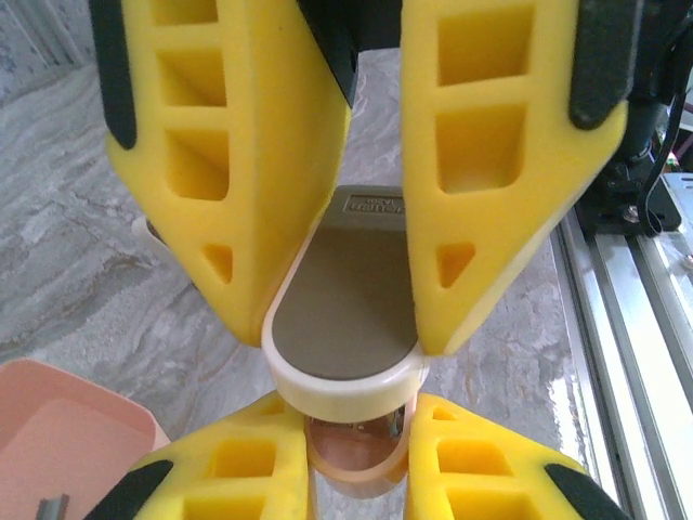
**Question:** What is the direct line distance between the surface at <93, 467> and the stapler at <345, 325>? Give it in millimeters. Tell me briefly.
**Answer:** The 3D distance between the surface at <93, 467> and the stapler at <345, 325> comes to 268mm.

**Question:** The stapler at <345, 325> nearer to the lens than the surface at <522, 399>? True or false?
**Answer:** True

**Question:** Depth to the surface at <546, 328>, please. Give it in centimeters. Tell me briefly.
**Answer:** The surface at <546, 328> is at a depth of 28.2cm.

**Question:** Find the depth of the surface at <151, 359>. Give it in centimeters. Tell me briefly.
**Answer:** Looking through the camera, the surface at <151, 359> is about 30.0cm away.

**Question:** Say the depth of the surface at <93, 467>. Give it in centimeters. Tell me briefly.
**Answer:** Looking through the camera, the surface at <93, 467> is about 25.2cm away.

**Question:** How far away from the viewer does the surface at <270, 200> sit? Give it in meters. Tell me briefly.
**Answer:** The surface at <270, 200> has a depth from the camera of 0.065m.

